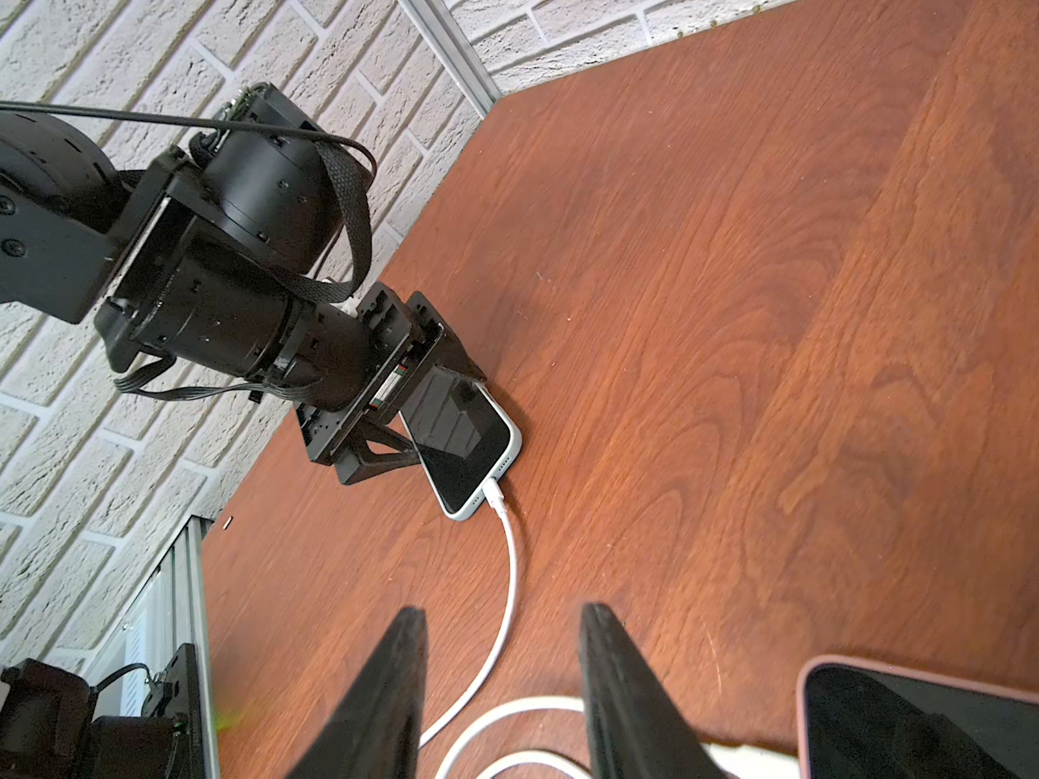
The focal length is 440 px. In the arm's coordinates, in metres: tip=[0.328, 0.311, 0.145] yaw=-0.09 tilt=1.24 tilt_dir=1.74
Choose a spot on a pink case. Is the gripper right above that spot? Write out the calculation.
Pink case: pixel (917, 715)
Spot straight below the gripper: (703, 699)
Offset right in the picture ≈ 0.066 m
Offset up in the picture ≈ -0.007 m
Picture right, in the arm's axes = (cos(yaw), sin(yaw)) = (cos(-0.09), sin(-0.09)) = (0.996, -0.090)
Picture up, in the arm's axes = (-sin(yaw), cos(yaw)) = (0.090, 0.996)
Move = offset right × picture right + offset up × picture up = 0.066 × (0.996, -0.090) + (-0.007) × (0.090, 0.996) = (0.065, -0.013) m
Goal = tip + move = (0.328, 0.311) + (0.065, -0.013) = (0.393, 0.298) m
Distance to move = √(0.065² + (-0.013)²) = 0.066 m
Lined up (within 0.02 m)? 0.066 ≥ 0.02, so no
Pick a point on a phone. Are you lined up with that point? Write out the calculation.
Phone: pixel (465, 457)
Spot straight below the gripper: (703, 699)
Offset right in the picture ≈ -0.124 m
Offset up in the picture ≈ 0.138 m
Picture right, in the arm's axes = (cos(yaw), sin(yaw)) = (cos(-0.09), sin(-0.09)) = (0.996, -0.090)
Picture up, in the arm's axes = (-sin(yaw), cos(yaw)) = (0.090, 0.996)
Move = offset right × picture right + offset up × picture up = -0.124 × (0.996, -0.090) + 0.138 × (0.090, 0.996) = (-0.111, 0.149) m
Goal = tip + move = (0.328, 0.311) + (-0.111, 0.149) = (0.217, 0.460) m
Distance to move = √((-0.111)² + 0.149²) = 0.186 m
Lined up (within 0.02 m)? 0.186 ≥ 0.02, so no
